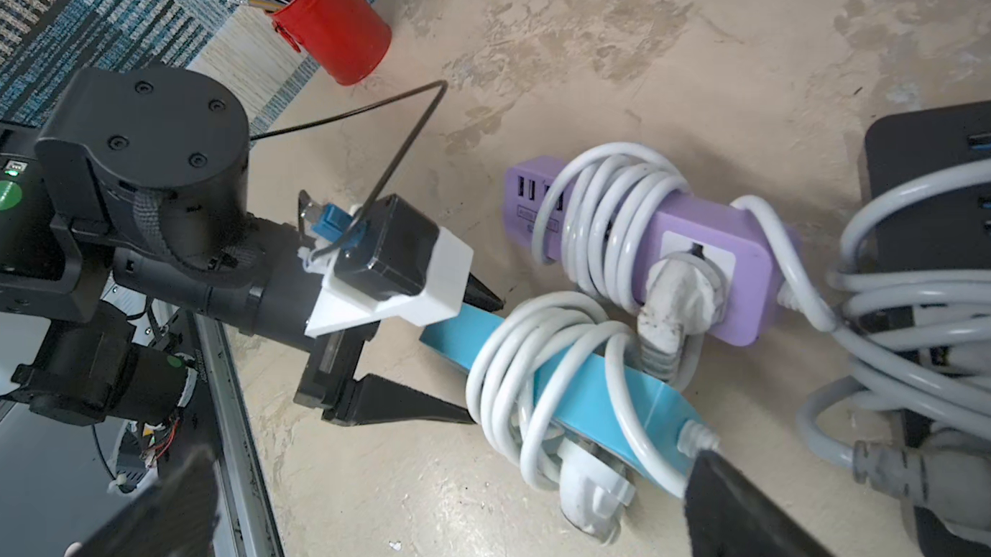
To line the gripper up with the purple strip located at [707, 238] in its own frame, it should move 11 cm to the right and 2 cm down.
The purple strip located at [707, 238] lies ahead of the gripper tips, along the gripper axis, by 13 cm.
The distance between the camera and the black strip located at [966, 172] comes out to 17 cm.
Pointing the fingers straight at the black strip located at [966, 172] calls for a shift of 18 cm to the right and 2 cm up.
